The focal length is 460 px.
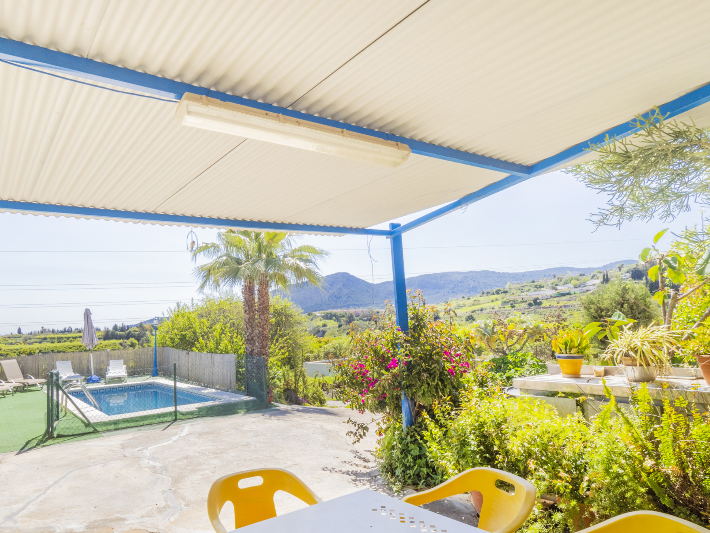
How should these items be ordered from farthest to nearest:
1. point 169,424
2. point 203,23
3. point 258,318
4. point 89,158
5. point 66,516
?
point 258,318, point 169,424, point 66,516, point 89,158, point 203,23

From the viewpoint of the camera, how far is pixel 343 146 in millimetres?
3032

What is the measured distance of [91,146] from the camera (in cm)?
301

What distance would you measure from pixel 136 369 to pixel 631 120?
16.6 meters

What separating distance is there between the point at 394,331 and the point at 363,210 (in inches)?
55.0

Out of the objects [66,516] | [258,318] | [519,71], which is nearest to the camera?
[519,71]

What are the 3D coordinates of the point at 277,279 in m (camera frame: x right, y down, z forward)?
(-2.18, 0.38, 12.42)

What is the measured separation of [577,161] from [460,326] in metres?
2.33

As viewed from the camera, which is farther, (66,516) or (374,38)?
(66,516)

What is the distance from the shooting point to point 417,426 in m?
5.04

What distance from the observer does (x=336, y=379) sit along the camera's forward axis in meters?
5.50

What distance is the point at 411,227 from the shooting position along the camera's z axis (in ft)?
18.6

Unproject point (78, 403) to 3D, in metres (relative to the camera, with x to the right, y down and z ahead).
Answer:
(-5.74, 2.83, 8.61)

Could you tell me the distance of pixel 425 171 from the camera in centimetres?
414

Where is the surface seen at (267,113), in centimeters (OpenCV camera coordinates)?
(-51, -85, 262)

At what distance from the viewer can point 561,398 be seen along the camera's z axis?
4.27m

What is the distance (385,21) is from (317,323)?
1598 cm

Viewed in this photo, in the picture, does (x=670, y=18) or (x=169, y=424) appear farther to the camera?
(x=169, y=424)

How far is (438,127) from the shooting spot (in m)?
3.30

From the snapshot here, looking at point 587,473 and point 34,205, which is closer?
point 587,473

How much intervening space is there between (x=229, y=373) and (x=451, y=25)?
35.1 ft

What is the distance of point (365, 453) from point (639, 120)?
4.77m

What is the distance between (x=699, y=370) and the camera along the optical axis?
12.4ft
